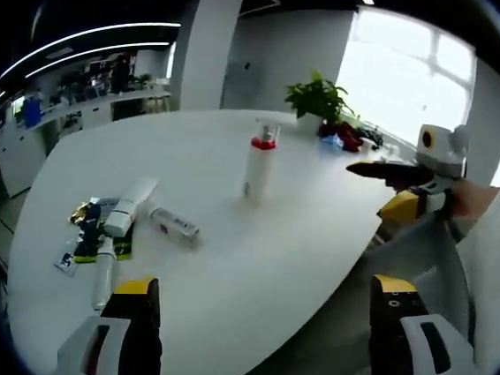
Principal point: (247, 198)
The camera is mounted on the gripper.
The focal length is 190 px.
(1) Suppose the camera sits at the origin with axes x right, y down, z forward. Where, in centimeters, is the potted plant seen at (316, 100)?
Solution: (30.0, -53.0, 85.2)
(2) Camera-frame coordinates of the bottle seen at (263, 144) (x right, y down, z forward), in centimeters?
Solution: (0.7, -9.7, 31.2)
